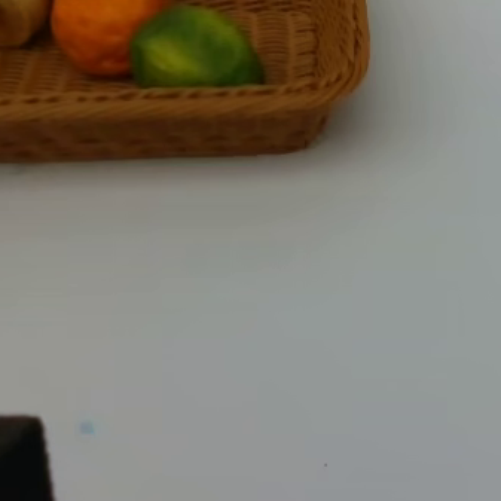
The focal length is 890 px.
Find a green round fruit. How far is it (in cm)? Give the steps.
Position in the image: (192, 45)
Endpoints: (131, 46), (250, 46)
Span in the image = 250 − 131 = 119 px
True span ≈ 6.8 cm
Distance from the camera = focal length × true span / span in the image = 890 × 6.8 / 119 = 50.9 cm
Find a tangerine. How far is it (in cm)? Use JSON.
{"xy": [106, 0], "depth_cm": 55.1}
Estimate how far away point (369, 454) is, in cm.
40.9
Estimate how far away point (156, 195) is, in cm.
52.7
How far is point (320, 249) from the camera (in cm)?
49.4
